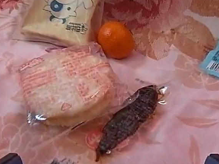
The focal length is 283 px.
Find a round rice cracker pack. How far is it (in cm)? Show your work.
Location: (65, 87)
Endpoints: (22, 101), (113, 71)
Span in the image = √((113 - 22)² + (101 - 71)²) = 96 px
Real span ≈ 7.2 cm
Distance from the camera = focal length × real span / span in the image = 283 × 7.2 / 96 = 21.2 cm
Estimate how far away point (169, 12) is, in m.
0.302
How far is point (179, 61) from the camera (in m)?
0.266
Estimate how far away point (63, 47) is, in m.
0.278
